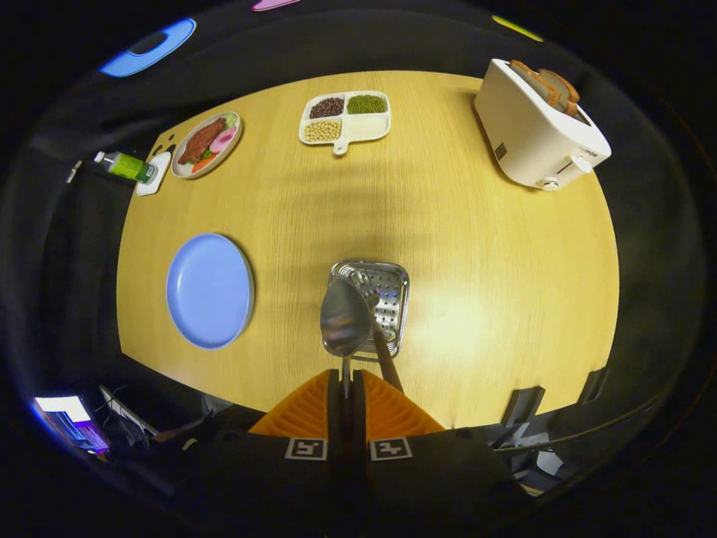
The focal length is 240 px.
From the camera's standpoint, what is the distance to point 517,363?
270mm

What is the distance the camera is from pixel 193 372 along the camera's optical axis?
36.5 cm

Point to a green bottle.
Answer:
[126,166]

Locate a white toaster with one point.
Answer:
(541, 127)

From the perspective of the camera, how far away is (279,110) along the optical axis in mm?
399

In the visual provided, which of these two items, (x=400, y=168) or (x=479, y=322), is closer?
(x=479, y=322)

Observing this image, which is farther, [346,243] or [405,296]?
[346,243]

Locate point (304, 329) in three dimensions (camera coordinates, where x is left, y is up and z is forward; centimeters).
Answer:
(7.6, -9.8, 33.0)

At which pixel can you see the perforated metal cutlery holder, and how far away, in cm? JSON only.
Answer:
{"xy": [388, 288], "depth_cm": 29.6}

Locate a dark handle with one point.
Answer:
(388, 362)

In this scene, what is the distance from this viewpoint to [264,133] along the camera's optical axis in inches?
15.53

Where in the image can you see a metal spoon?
(344, 317)

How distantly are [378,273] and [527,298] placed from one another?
8.46 inches

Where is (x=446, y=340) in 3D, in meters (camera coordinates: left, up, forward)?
(-0.116, -0.106, 0.293)

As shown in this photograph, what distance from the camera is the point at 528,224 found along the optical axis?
0.29 metres

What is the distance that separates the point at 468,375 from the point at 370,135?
1.422 feet

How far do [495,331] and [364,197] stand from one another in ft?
0.92

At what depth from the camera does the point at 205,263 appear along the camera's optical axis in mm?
367

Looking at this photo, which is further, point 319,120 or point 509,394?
point 319,120

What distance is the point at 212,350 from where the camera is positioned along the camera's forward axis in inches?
14.09

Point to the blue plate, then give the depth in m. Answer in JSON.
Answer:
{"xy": [210, 290], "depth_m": 0.362}

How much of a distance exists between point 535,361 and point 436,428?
1.029 ft

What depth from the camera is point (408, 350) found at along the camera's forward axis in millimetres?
300
